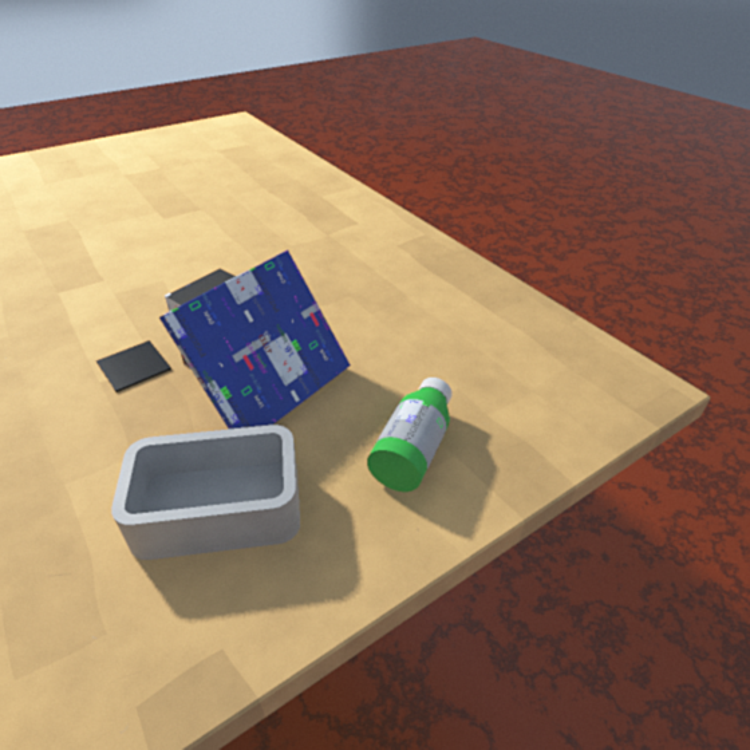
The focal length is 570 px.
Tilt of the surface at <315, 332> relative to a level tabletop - 54 degrees
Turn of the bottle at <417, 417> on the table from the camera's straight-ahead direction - 24 degrees
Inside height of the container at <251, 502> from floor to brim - 4 centimetres
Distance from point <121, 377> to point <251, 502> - 25 centimetres
